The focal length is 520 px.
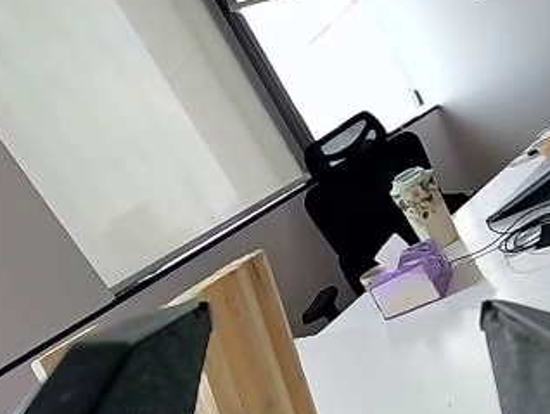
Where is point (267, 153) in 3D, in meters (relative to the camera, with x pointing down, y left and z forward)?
(-0.206, 0.025, 2.159)

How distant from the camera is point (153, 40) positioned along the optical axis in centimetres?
206.4

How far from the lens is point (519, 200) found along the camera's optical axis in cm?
83.6

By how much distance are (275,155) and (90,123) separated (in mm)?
666

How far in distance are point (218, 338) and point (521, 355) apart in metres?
0.100

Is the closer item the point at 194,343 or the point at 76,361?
the point at 76,361

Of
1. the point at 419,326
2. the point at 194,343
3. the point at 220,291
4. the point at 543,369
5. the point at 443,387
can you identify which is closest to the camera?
the point at 543,369

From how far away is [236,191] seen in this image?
6.680ft

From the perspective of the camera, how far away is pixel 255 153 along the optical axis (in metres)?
2.132

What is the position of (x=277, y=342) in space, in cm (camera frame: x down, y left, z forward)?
(4.3, 0.0, 16.5)

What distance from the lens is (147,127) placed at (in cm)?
194.8

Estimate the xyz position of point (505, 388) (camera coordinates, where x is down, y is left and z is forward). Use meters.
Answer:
(0.031, -0.040, 0.083)

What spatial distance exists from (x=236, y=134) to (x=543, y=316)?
2.069m

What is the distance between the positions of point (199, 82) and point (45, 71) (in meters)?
0.504

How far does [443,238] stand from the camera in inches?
36.02

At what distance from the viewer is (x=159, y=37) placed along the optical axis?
6.826 ft

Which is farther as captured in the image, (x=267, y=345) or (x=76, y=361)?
(x=267, y=345)

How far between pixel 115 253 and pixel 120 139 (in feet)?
1.268

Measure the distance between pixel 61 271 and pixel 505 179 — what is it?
47.96 inches

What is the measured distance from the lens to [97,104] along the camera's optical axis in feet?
6.180

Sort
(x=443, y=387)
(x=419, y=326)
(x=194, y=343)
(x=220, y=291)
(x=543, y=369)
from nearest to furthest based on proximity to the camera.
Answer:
1. (x=543, y=369)
2. (x=194, y=343)
3. (x=220, y=291)
4. (x=443, y=387)
5. (x=419, y=326)

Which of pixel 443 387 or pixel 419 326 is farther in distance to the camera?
pixel 419 326

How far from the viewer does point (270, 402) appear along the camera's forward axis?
16.1 centimetres
